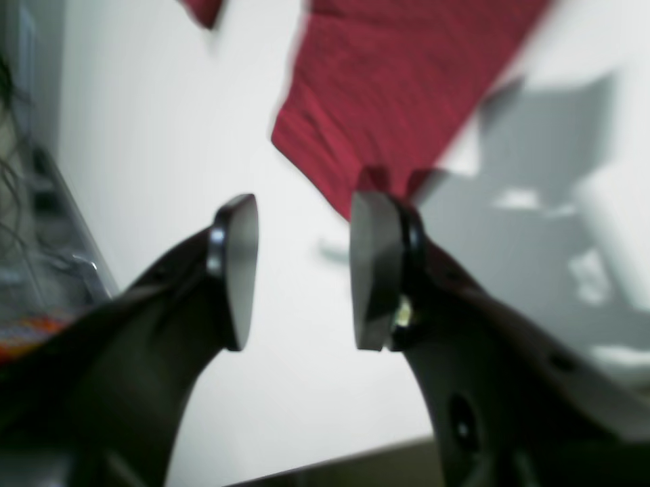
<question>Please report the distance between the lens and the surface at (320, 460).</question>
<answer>Its depth is about 292 mm.</answer>
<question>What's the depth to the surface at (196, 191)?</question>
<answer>I'd say 322 mm.</answer>
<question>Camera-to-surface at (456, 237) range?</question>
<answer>I'd estimate 176 mm.</answer>
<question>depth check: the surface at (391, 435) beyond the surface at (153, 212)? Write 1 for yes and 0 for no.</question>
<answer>0</answer>
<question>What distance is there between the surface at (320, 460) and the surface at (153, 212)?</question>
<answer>Close to 289 mm.</answer>
